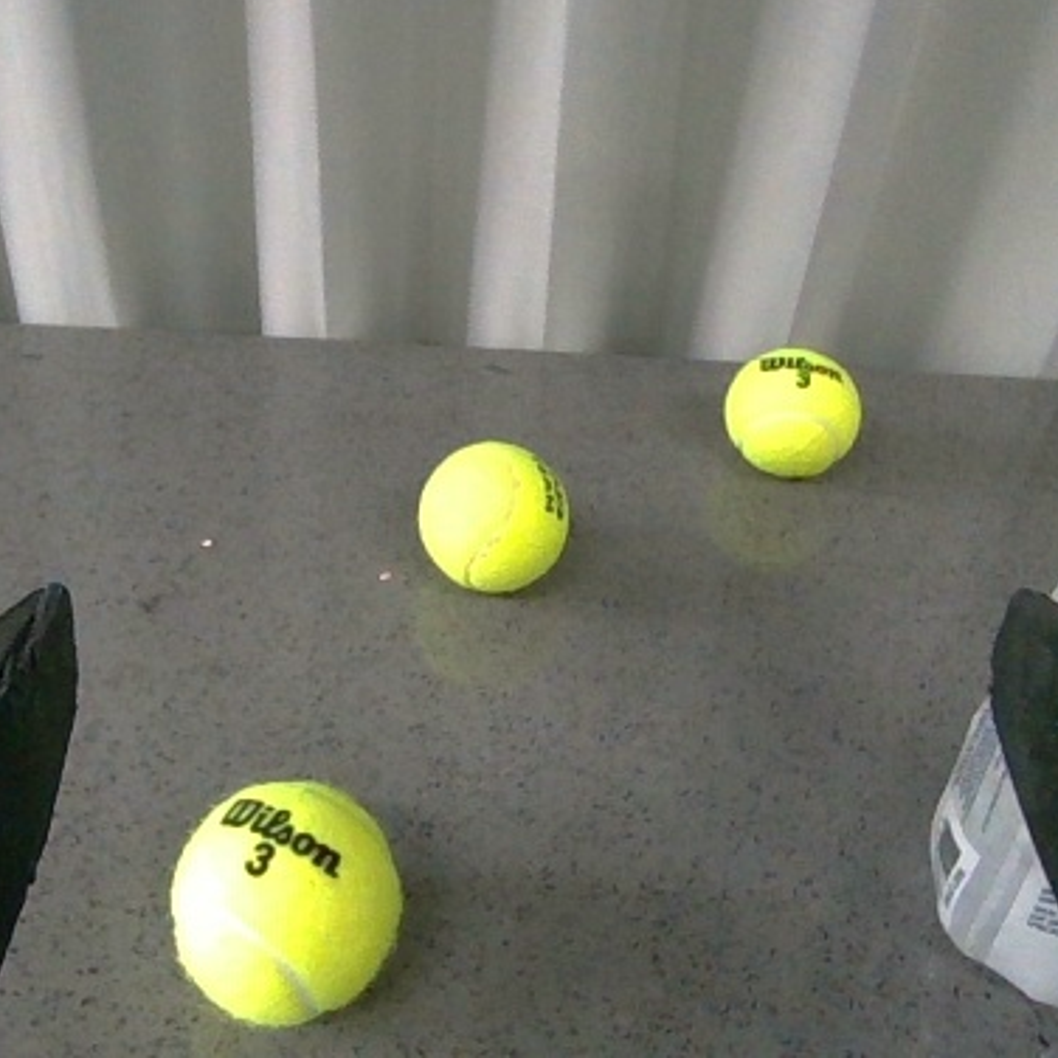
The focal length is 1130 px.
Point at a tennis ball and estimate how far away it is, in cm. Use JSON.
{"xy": [288, 896], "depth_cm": 31.2}
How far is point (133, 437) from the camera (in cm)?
60.5
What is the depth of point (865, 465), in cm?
62.4
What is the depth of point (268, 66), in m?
0.617
